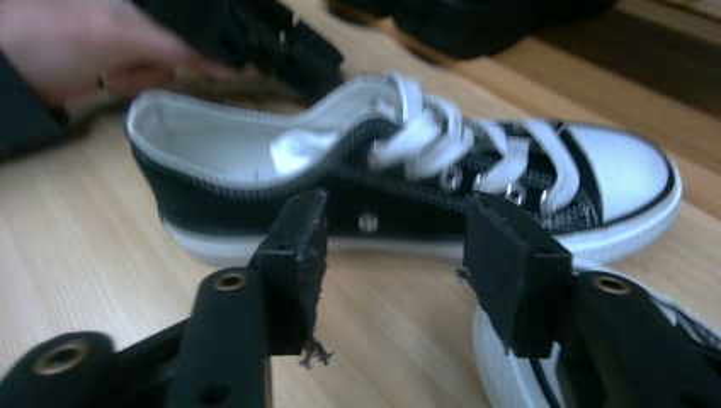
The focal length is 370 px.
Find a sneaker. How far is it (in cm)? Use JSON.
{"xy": [383, 147], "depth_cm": 14.0}
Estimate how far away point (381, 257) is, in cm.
19.3
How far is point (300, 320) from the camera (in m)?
0.078
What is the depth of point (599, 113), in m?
0.248
